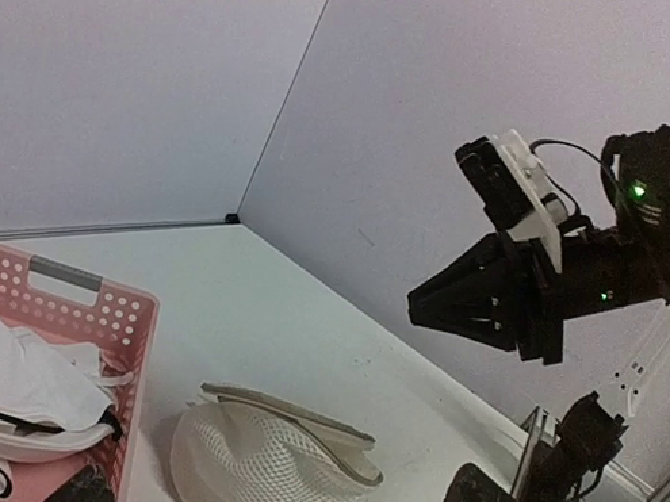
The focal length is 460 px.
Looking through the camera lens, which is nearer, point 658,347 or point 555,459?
point 658,347

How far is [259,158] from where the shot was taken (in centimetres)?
98.4

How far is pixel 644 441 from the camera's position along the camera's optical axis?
63.5 cm

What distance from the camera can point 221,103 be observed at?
808 mm

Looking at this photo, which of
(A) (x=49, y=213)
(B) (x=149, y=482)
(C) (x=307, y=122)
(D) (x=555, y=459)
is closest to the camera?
(B) (x=149, y=482)

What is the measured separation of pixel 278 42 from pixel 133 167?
0.37m

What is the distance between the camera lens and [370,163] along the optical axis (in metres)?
0.86

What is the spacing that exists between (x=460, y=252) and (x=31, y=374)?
673 millimetres

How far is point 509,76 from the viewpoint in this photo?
0.72 meters

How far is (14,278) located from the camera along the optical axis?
0.39 metres

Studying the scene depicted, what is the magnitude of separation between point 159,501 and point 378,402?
345mm

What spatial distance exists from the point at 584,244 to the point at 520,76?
534mm

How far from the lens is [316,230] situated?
3.051 feet

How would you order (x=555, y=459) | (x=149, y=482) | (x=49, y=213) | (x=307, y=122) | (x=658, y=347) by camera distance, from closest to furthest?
1. (x=149, y=482)
2. (x=658, y=347)
3. (x=555, y=459)
4. (x=49, y=213)
5. (x=307, y=122)

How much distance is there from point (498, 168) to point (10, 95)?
58.3 centimetres

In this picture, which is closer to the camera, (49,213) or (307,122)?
(49,213)

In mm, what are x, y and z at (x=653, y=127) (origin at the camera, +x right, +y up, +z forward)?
(515, 195, 607)

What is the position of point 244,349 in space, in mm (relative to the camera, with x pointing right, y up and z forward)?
(-115, -126, 573)

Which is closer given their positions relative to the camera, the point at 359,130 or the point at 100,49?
the point at 100,49

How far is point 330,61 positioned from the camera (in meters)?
0.89

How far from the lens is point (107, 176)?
0.69 m

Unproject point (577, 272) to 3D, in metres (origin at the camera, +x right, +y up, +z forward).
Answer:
(0.161, -0.014, 0.278)

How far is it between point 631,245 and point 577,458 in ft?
1.24
